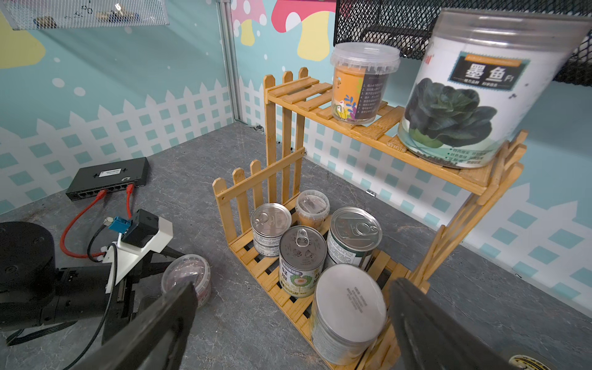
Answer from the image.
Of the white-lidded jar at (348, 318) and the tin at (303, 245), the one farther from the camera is the tin.
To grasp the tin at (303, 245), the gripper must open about 68mm.
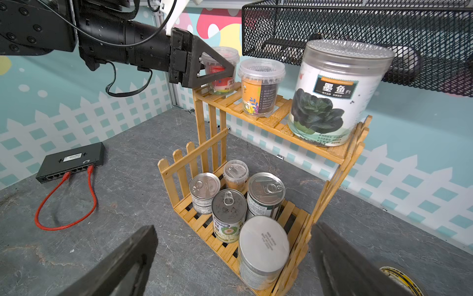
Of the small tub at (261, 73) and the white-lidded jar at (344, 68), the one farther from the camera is the small tub.
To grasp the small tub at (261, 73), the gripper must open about 54mm.
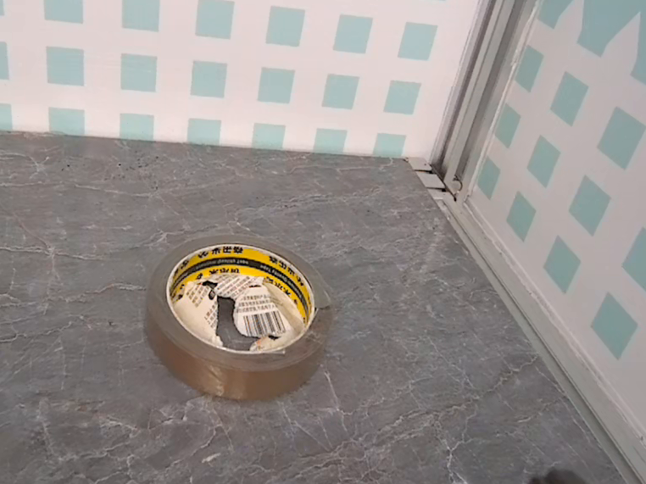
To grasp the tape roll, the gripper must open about 98mm.
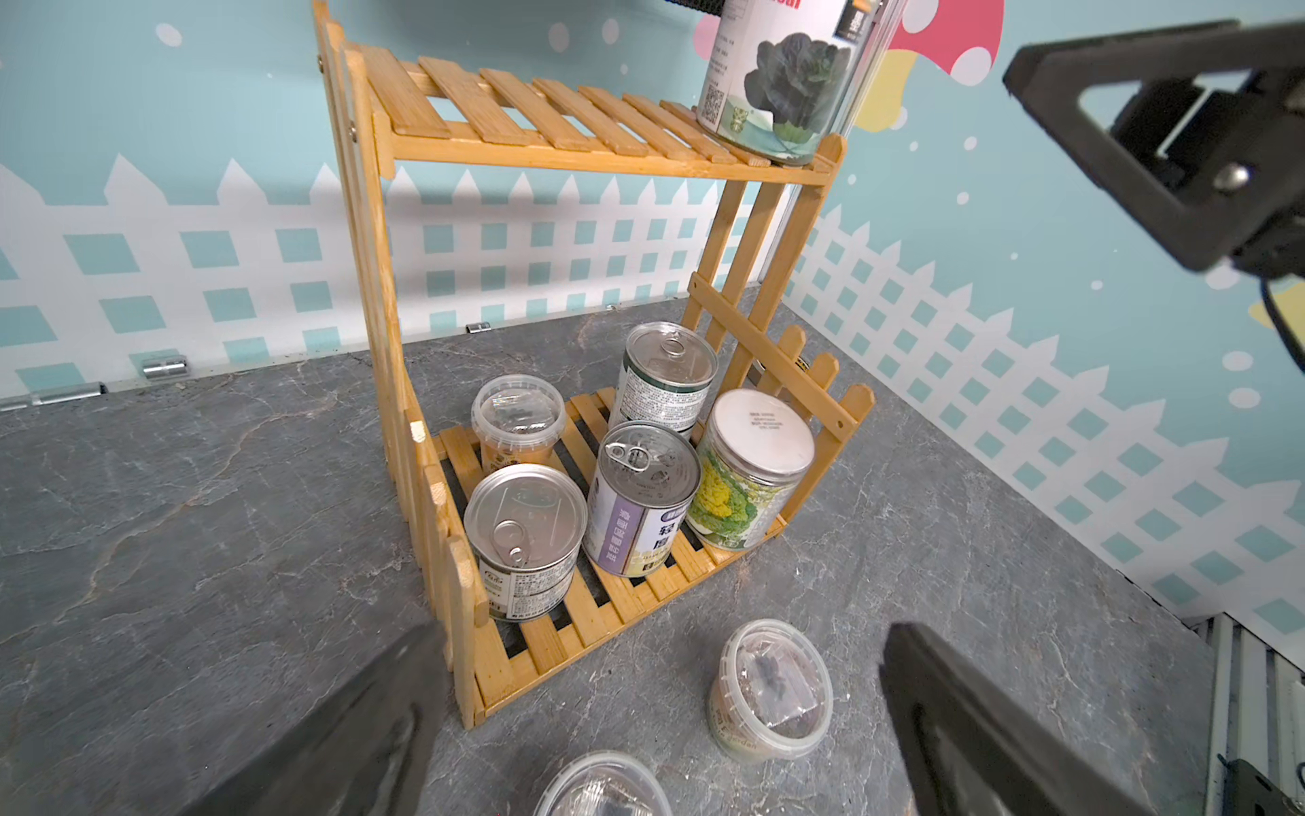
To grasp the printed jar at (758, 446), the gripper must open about 75mm.
